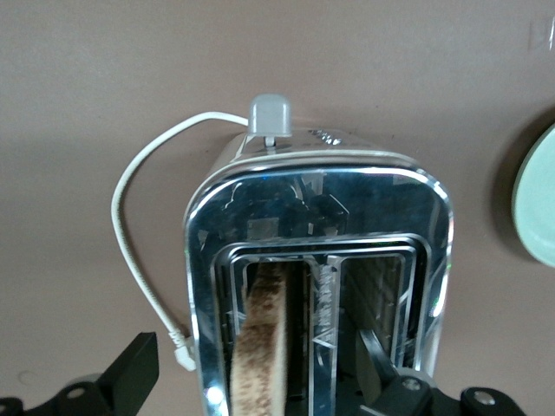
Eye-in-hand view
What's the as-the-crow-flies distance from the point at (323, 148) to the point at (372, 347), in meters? Roughly 0.102 m.
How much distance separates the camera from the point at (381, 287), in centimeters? Roughly 20.4 cm.
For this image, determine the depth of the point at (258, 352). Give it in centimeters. Roughly 16.1 cm.
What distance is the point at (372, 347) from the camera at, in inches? Roughly 5.1 in.
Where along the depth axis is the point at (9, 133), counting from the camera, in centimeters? Roughly 31.7 cm.
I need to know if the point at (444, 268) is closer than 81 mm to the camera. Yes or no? No.
